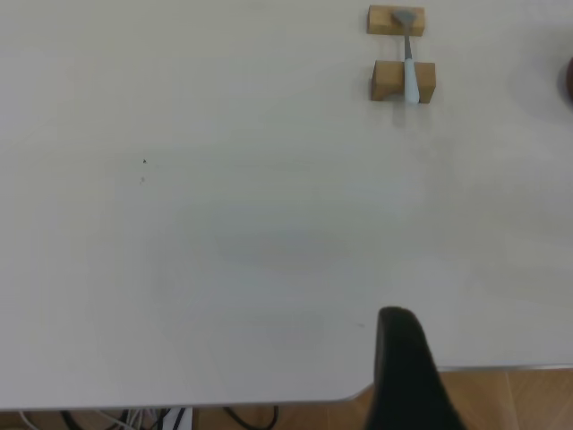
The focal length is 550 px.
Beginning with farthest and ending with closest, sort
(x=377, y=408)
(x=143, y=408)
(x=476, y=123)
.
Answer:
(x=476, y=123)
(x=143, y=408)
(x=377, y=408)

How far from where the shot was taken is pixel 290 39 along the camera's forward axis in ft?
2.046

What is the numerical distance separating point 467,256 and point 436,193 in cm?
6.9

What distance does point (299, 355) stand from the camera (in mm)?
474

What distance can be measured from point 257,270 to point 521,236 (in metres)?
0.251

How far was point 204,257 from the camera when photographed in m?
0.512

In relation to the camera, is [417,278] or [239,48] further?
[239,48]

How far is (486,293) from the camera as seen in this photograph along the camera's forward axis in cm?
49.8

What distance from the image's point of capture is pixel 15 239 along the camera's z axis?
1.702 ft

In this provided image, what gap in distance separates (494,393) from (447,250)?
3.340 ft

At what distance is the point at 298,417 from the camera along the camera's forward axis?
125.0 cm

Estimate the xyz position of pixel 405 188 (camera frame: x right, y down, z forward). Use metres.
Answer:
(0.112, -0.033, 0.543)

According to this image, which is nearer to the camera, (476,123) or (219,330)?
(219,330)

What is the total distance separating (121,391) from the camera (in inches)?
18.17

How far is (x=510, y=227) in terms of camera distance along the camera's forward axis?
1.722 feet

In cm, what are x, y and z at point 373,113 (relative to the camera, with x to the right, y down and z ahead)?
(8.6, -11.5, 58.1)

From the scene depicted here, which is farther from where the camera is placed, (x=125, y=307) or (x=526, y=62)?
(x=526, y=62)

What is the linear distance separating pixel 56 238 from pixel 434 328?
0.356m

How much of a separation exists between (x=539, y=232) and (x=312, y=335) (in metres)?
0.238

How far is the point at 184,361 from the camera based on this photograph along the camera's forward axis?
0.472 meters

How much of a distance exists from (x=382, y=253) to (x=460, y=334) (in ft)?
0.321

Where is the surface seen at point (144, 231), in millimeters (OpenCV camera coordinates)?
(-140, 9, 523)

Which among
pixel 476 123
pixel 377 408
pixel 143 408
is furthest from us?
pixel 476 123
